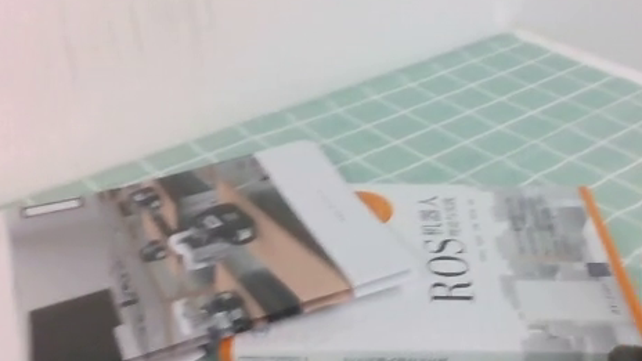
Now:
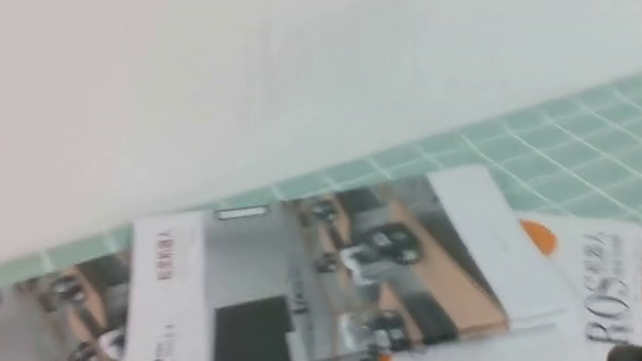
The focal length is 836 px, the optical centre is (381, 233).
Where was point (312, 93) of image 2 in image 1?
[120, 72]
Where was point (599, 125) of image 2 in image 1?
[422, 97]
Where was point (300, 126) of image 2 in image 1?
[111, 109]
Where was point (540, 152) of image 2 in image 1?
[367, 126]
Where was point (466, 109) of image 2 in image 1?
[289, 86]
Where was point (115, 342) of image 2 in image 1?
out of view
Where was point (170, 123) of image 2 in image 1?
out of view
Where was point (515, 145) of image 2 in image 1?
[342, 121]
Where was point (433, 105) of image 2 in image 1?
[254, 82]
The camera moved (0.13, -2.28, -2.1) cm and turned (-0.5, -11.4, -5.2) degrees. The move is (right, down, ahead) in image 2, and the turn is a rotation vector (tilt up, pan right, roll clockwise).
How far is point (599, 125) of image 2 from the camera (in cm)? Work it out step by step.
Same point in image 1: (422, 97)
Lens distortion: small
Without the rotation = (422, 97) rotated by (0.5, 11.4, 5.2) degrees = (606, 97)
Shift in y = 97 − 125 = -28 px
Pixels from centre = 97 − 233 = -136 px
Depth = (focal length × move down − pixels from centre × move ahead) / shift = (836 × (-2.28) − (-136) × (-2.1)) / (-28) = (-1906.08 − 285.6) / (-28) = -2191.68 / (-28) = 78.3 cm
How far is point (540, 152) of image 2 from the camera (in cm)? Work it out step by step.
Same point in image 1: (367, 126)
Lens distortion: small
Without the rotation = (367, 126) rotated by (0.5, 11.4, 5.2) degrees = (545, 123)
Shift in y = 123 − 152 = -29 px
Pixels from centre = 123 − 233 = -110 px
Depth = (focal length × move down − pixels from centre × move ahead) / shift = (836 × (-2.28) − (-110) × (-2.1)) / (-29) = (-1906.08 − 231) / (-29) = -2137.08 / (-29) = 73.7 cm
